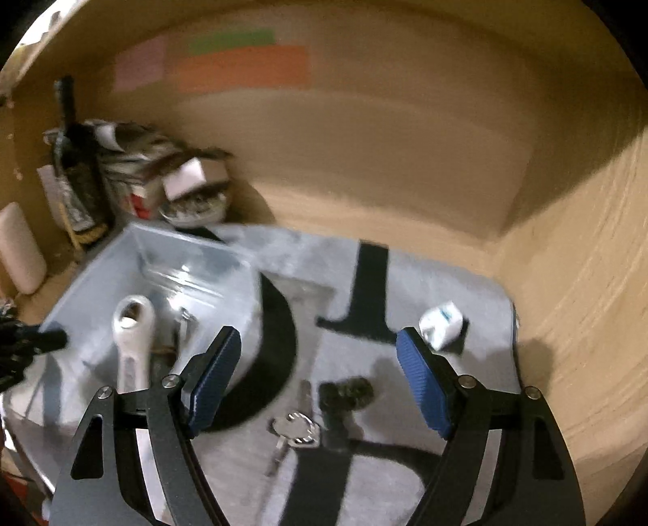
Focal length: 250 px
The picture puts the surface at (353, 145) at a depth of 0.292 m.
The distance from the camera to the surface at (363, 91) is 0.243 m.
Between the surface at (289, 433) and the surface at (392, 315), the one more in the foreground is the surface at (289, 433).
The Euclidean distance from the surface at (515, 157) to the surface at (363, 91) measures 0.221 m.
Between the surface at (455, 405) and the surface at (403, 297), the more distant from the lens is the surface at (403, 297).
